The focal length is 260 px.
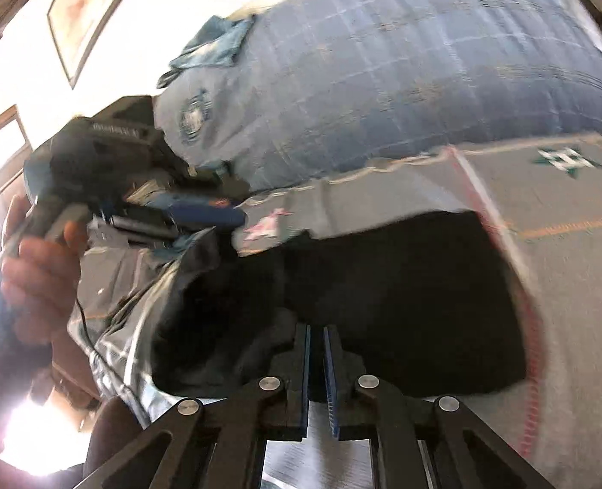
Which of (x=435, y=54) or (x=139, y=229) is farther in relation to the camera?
(x=435, y=54)

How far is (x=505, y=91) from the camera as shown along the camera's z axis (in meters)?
0.287

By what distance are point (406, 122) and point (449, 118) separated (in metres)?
0.079

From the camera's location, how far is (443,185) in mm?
251

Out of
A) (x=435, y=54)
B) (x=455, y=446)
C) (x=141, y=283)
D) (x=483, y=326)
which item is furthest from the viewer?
(x=141, y=283)

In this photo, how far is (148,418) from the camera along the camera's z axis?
211mm

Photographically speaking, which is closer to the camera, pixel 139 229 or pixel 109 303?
pixel 139 229

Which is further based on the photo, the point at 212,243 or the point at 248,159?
the point at 248,159

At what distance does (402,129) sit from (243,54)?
1.323 ft

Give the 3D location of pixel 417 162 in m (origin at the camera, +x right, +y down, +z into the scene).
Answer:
(0.165, -0.120, 0.340)

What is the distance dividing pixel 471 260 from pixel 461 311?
0.107ft

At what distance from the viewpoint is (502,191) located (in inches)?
7.71

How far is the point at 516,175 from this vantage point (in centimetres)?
20.4

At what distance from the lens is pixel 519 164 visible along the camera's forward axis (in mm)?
214

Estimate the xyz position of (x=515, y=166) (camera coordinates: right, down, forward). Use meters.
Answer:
(0.239, -0.093, 0.215)

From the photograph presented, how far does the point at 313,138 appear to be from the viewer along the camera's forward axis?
49.7 cm

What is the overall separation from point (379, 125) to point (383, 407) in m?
0.471

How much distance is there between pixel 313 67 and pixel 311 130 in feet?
0.440

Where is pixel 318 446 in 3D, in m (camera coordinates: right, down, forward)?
(0.009, 0.121, 0.125)

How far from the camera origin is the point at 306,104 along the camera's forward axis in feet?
1.560

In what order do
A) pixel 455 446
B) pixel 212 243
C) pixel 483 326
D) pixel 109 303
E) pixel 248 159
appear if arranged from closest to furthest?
pixel 455 446, pixel 483 326, pixel 212 243, pixel 109 303, pixel 248 159

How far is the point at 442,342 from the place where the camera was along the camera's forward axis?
10.6cm

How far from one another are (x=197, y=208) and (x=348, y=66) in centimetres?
41.9
